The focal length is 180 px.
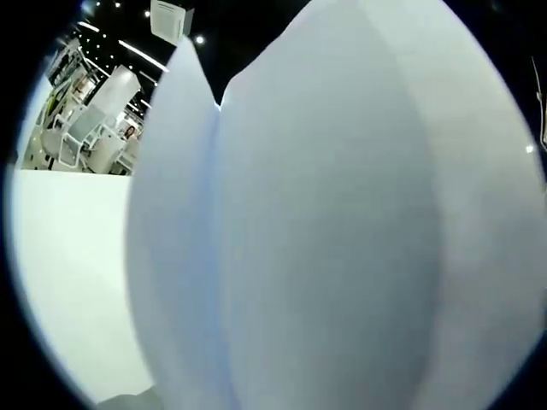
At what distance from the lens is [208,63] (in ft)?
7.67

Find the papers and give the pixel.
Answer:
[342, 222]
